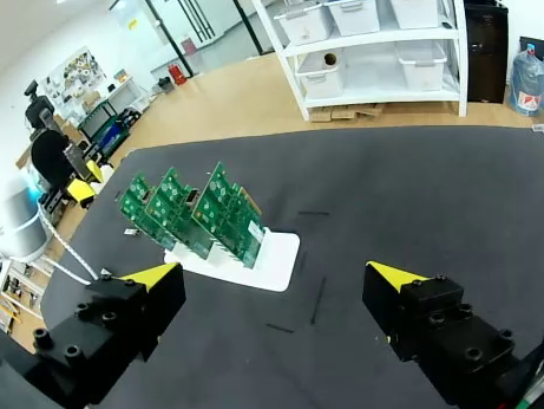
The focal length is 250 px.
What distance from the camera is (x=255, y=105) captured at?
7.216 ft

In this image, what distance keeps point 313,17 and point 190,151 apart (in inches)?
43.34

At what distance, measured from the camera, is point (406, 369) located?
176 millimetres

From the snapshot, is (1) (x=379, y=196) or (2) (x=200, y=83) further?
(2) (x=200, y=83)

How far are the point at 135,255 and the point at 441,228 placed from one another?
0.52 m

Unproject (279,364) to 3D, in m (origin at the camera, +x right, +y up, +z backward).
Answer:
(0.006, -0.177, -0.233)

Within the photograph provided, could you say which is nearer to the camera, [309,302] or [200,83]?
[309,302]

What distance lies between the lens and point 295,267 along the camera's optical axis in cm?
30.1

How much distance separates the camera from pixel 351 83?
150.9cm

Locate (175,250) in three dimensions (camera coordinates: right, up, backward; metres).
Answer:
(-0.164, -0.080, -0.398)

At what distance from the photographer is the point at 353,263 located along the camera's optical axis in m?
0.27

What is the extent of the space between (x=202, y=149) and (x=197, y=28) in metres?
3.73

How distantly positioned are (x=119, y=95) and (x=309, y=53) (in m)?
3.76

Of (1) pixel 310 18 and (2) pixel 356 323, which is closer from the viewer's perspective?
(2) pixel 356 323

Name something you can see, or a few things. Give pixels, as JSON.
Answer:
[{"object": "boards", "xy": [187, 207]}]

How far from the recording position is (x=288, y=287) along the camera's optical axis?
288 mm

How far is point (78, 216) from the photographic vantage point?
7.280ft

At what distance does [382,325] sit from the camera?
88mm
